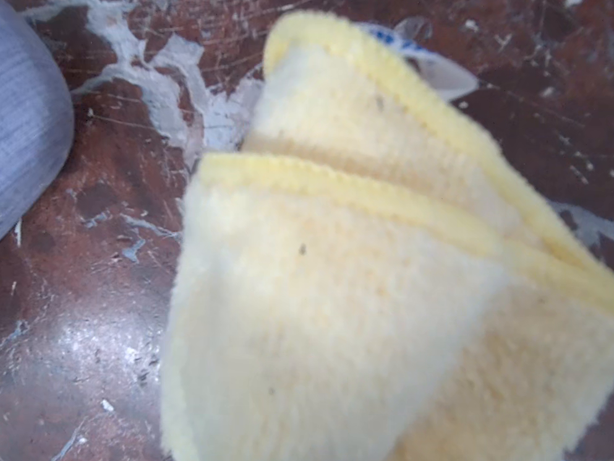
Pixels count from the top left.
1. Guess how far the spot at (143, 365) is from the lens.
14.9 cm
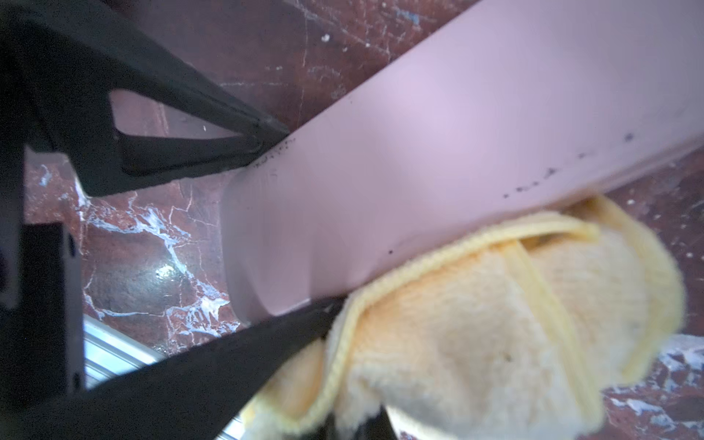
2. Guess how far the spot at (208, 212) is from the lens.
15.6 cm
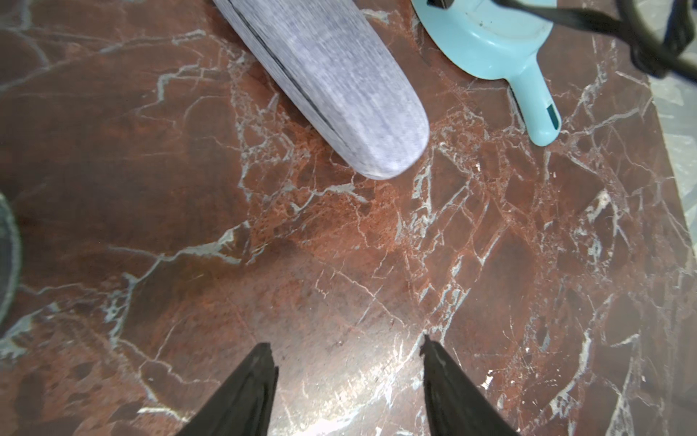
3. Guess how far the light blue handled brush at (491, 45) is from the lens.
18.9 cm
